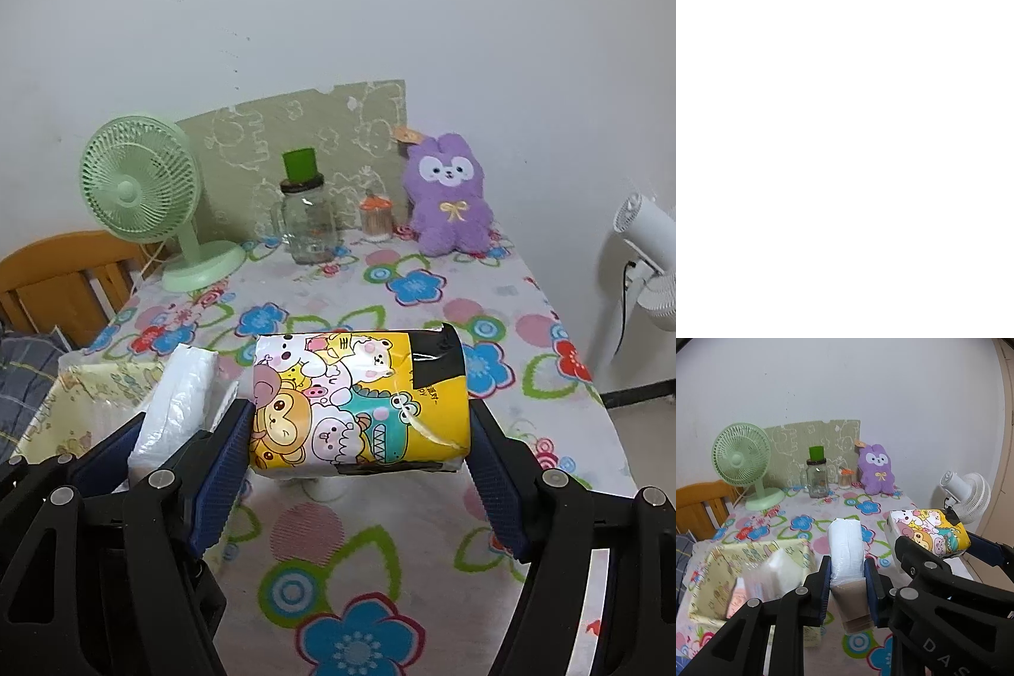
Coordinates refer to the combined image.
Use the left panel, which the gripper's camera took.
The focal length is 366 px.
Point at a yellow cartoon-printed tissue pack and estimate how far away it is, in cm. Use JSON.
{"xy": [354, 403], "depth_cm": 11.1}
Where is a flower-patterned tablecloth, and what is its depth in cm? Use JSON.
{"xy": [420, 284], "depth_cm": 51.8}
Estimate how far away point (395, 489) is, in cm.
27.4
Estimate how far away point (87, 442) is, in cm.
29.4
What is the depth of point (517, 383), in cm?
34.4
